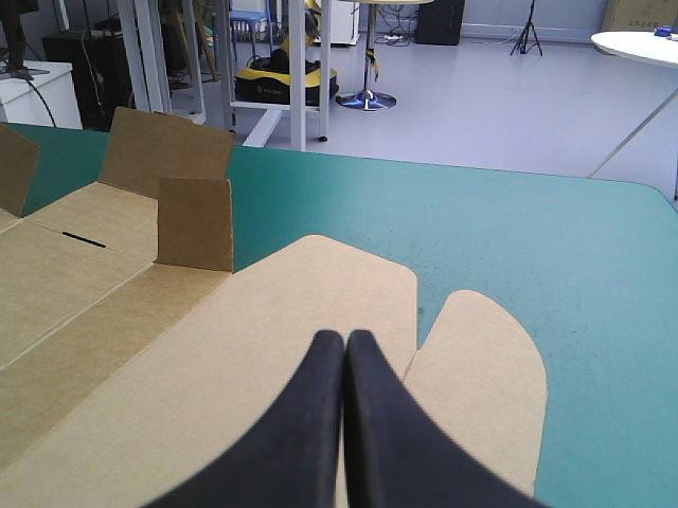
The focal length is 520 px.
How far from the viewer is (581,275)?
1.751 ft

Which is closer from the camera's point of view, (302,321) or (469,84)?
(302,321)

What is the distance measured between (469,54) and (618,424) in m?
4.863

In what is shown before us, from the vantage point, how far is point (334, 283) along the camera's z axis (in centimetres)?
49.7

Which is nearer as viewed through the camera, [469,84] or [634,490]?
[634,490]

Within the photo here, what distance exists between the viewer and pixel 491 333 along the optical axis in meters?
0.445

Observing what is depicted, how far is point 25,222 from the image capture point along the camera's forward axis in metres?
0.571

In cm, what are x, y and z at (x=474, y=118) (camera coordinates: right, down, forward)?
(83.5, -68.2, 320.6)

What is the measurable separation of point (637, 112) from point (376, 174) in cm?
336.6

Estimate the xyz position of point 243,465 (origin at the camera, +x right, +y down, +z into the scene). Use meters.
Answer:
(-0.012, 0.031, 0.068)

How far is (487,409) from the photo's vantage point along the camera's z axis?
1.226ft

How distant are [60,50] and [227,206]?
2631 millimetres

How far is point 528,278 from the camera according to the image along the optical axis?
1.715ft

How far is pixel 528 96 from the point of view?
364.3 cm

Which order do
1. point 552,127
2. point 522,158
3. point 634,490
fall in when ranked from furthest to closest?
point 552,127
point 522,158
point 634,490

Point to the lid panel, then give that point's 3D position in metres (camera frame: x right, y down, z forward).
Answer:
(266, 350), at (-0.056, 0.096, 0.413)

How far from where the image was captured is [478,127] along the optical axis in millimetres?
3056

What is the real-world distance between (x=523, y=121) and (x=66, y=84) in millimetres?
2467
